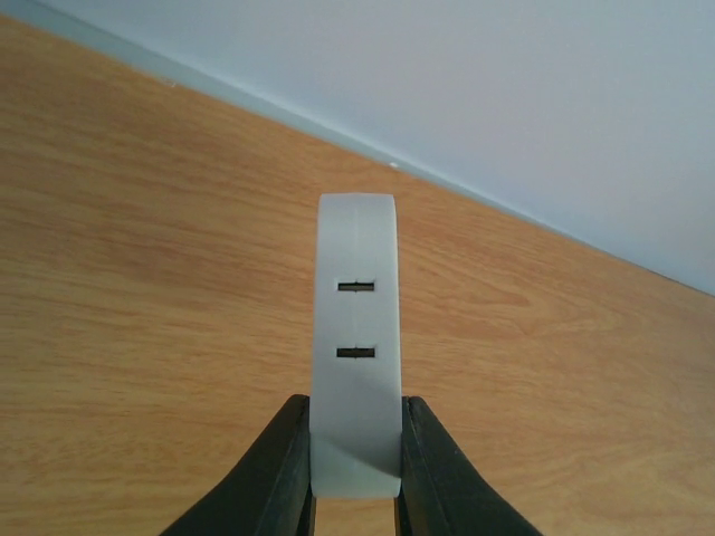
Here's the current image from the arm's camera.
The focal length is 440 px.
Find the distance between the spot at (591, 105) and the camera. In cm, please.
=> Its depth is about 24.9cm.
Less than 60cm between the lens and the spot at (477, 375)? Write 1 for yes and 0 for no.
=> 1
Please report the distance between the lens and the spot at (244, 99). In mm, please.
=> 236mm, roughly.
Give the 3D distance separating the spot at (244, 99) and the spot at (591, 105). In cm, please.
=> They're about 19.6cm apart.
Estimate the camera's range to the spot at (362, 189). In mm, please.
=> 247mm or so.
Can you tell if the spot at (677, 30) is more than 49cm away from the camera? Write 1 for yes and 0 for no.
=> 0
